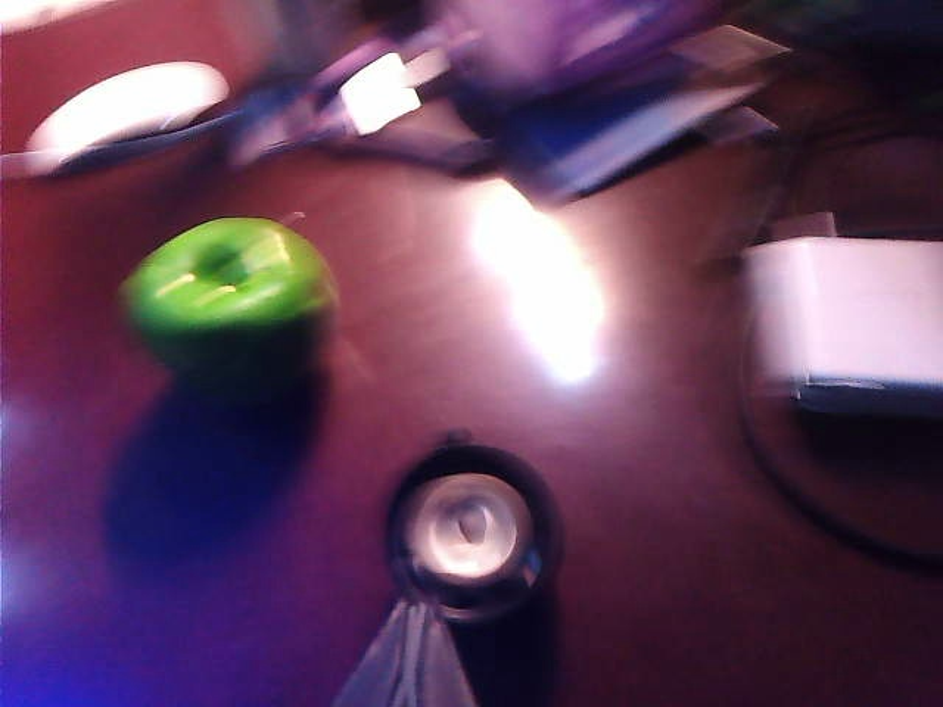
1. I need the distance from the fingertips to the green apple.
21.5 cm
